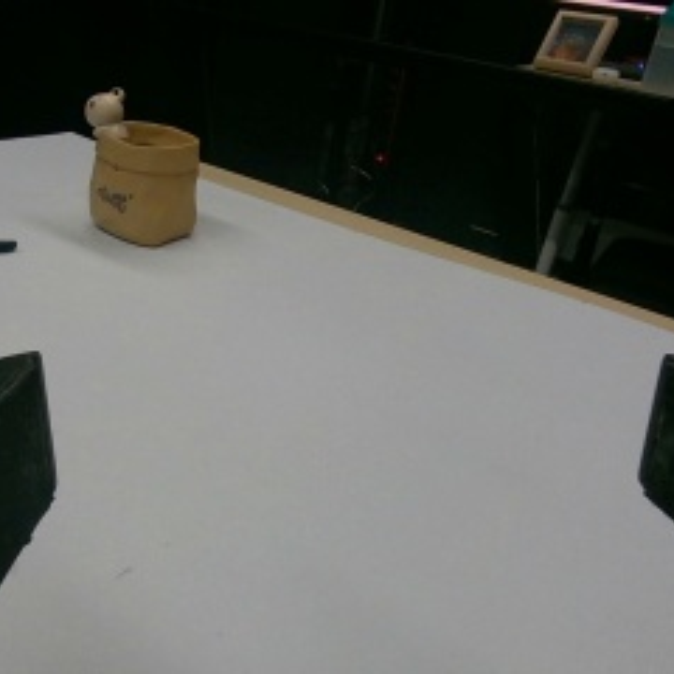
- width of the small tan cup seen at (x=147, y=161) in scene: 78 mm
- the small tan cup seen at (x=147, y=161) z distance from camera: 432 mm
